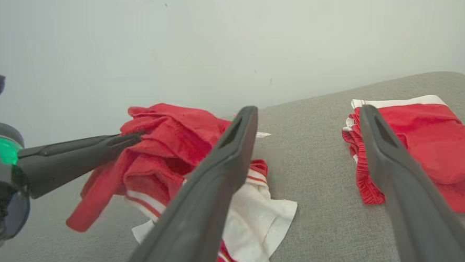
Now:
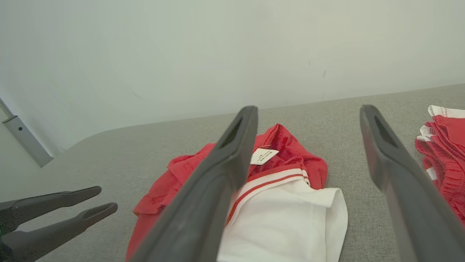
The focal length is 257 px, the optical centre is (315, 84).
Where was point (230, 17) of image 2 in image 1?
[169, 31]
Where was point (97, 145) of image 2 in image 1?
hidden
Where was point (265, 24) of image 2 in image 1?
[206, 36]
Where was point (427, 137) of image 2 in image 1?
[350, 127]
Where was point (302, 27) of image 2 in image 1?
[244, 36]
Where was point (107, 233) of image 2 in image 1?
[47, 258]
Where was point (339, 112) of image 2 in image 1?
[281, 115]
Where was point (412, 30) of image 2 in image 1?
[347, 34]
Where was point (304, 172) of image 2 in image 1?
hidden
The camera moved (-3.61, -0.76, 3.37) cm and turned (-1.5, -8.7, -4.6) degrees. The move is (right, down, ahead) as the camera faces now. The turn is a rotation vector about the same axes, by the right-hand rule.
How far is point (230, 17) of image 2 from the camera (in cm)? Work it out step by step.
Match in image 1: (169, 31)
Lens distortion: small
Without the rotation = (169, 31) rotated by (1.5, 8.7, 4.6) degrees = (221, 18)
Shift in x = 221 - 230 = -9 px, too small to triangulate
Depth: about 61.7 cm
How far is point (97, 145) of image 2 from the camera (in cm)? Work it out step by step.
Match in image 1: hidden, so can't triangulate
Depth: about 54.6 cm
